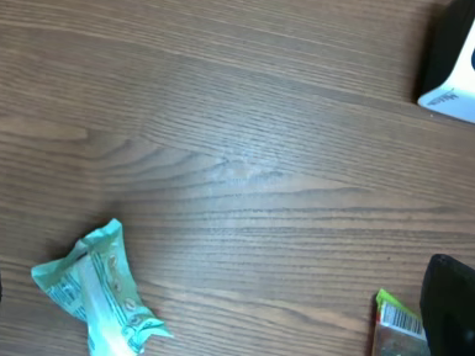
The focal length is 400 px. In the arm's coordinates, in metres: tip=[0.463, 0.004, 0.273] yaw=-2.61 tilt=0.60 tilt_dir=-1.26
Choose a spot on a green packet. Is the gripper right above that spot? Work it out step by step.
Green packet: at (86, 281)
Spot straight below the gripper: (159, 210)
Error right in the image: about -0.056 m
Error up in the image: about -0.053 m
Image right, in the arm's axes = (cos(yaw), sin(yaw)) = (cos(-2.61), sin(-2.61)) = (-0.862, -0.507)
Image up, in the arm's axes = (-sin(yaw), cos(yaw)) = (0.507, -0.862)
Move = error right * image right + error up * image up = -0.056 * (-0.862, -0.507) + (-0.053) * (0.507, -0.862) = (0.021, 0.074) m
Target = tip + move = (0.463, 0.004) + (0.021, 0.074) = (0.484, 0.078) m
Distance to move = sqrt(0.021^2 + 0.074^2) = 0.077 m
Lined up (within 0.02 m)? 0.077 >= 0.02, so no
